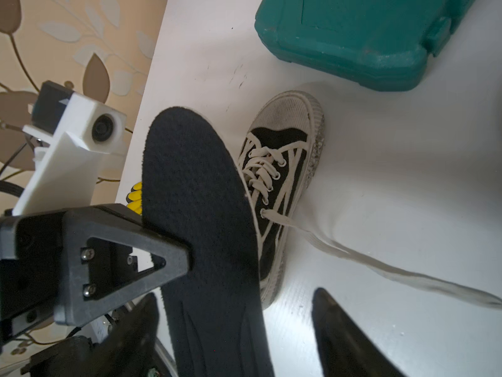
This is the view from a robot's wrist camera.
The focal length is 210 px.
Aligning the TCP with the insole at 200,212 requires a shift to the left.
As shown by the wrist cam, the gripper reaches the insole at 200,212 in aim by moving up.
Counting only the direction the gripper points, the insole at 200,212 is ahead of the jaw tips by 1.9 inches.
